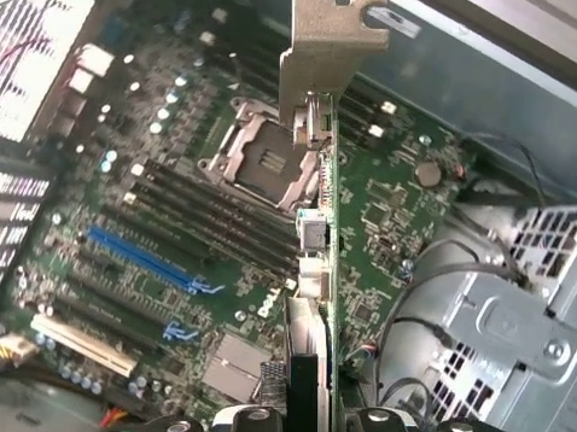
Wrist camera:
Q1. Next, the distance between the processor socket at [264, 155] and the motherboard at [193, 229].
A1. 82 millimeters

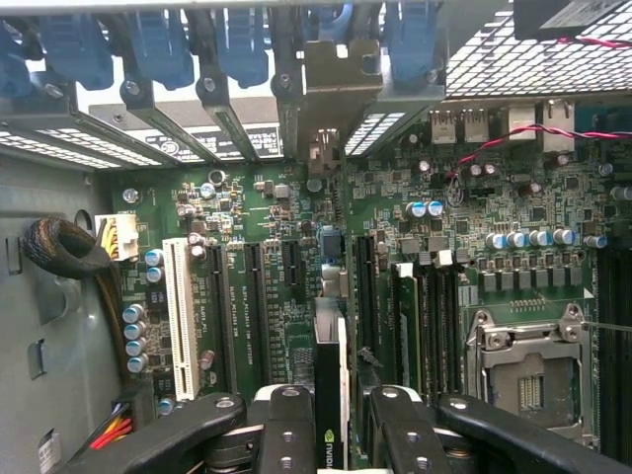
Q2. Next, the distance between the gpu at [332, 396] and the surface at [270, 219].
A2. 116 millimeters

